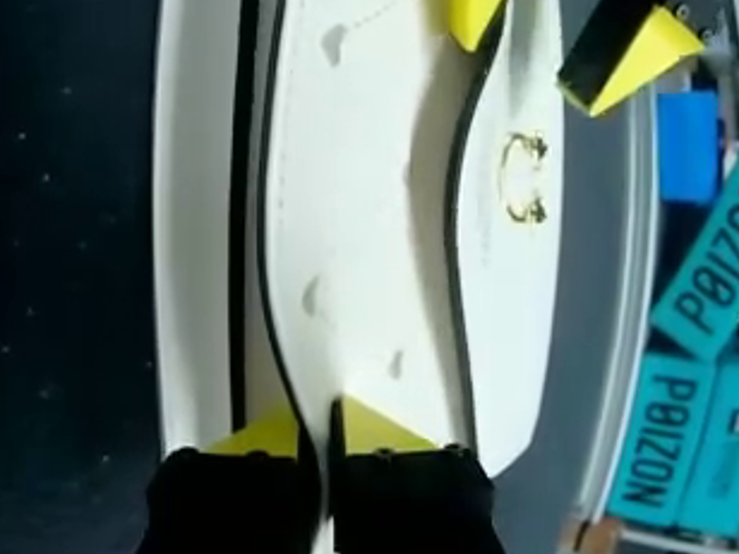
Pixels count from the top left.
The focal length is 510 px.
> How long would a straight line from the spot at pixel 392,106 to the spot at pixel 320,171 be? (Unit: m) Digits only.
0.026
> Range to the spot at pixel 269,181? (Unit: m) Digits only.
0.090
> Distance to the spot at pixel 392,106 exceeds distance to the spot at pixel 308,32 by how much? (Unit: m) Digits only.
0.022
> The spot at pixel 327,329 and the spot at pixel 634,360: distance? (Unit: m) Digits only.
0.866
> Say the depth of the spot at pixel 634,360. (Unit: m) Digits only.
0.814
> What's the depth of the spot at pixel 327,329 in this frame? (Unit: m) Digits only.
0.109
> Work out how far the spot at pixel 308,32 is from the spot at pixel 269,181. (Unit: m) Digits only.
0.030
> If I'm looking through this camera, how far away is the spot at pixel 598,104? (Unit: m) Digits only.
0.126
